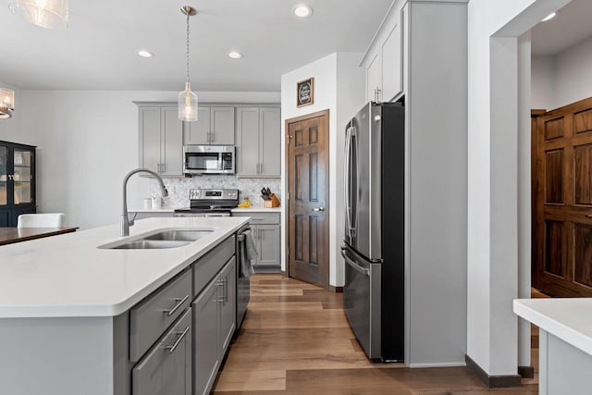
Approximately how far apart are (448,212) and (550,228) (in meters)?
2.13

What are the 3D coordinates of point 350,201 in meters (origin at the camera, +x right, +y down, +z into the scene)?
(0.43, 0.03, 2.52)

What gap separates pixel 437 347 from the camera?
2.09 meters

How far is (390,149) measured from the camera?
6.97 feet

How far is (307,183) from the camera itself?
13.3ft

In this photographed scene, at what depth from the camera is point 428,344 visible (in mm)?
2090

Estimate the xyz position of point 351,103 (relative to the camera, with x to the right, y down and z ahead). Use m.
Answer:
(0.66, -1.11, 3.74)

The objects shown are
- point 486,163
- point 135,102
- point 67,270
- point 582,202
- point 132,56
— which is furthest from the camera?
point 135,102

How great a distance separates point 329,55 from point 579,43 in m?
2.50

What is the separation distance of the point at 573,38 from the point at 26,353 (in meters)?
4.48

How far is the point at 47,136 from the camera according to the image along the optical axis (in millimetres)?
4977

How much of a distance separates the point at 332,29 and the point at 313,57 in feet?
2.32

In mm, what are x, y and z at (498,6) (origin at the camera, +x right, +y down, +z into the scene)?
(1130, -1071, 1786)

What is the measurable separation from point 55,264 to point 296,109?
3.52 m

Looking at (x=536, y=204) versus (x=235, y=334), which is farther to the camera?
(x=536, y=204)

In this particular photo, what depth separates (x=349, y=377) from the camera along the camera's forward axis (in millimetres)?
1990

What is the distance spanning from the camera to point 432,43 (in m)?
2.12

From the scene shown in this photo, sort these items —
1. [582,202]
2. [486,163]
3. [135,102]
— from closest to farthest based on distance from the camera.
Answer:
[486,163]
[582,202]
[135,102]

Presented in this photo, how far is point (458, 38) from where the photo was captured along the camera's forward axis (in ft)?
6.93

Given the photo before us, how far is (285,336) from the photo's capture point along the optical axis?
2.56 metres

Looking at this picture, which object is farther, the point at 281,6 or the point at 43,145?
the point at 43,145

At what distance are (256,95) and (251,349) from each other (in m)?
3.97

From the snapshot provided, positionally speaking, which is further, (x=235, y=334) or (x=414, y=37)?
(x=235, y=334)
